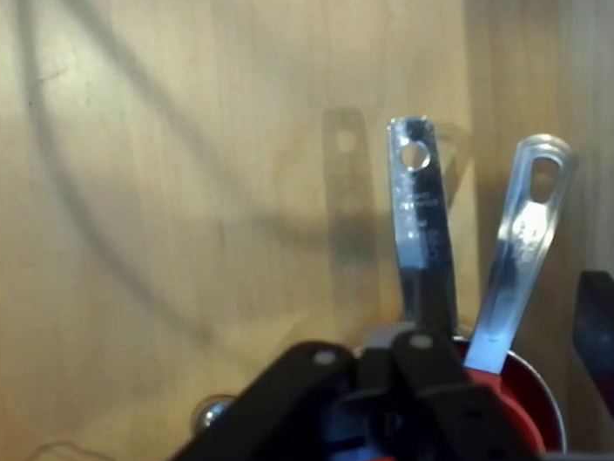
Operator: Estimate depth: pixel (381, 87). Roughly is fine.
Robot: Around 9 inches.
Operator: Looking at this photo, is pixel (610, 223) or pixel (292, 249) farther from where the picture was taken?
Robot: Pixel (292, 249).
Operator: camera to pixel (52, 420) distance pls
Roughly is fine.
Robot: Around 10 inches.
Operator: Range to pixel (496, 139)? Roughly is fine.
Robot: Around 9 inches.
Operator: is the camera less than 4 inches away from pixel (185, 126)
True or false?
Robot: False.
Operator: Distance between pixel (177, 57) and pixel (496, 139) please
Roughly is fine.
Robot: Around 5 inches.
